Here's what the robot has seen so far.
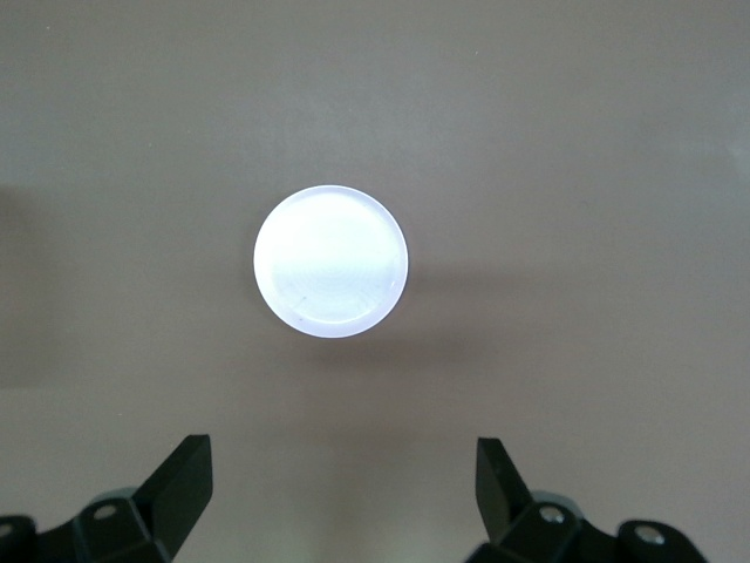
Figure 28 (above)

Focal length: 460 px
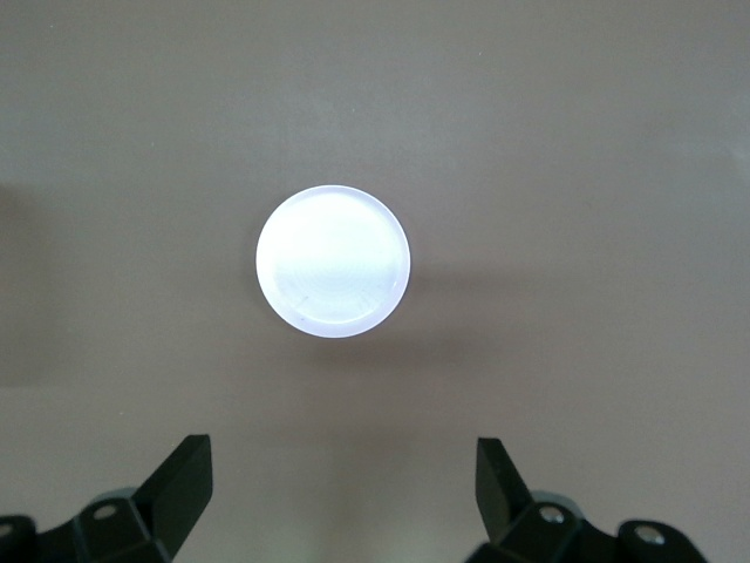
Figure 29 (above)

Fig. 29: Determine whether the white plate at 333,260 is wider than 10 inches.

no

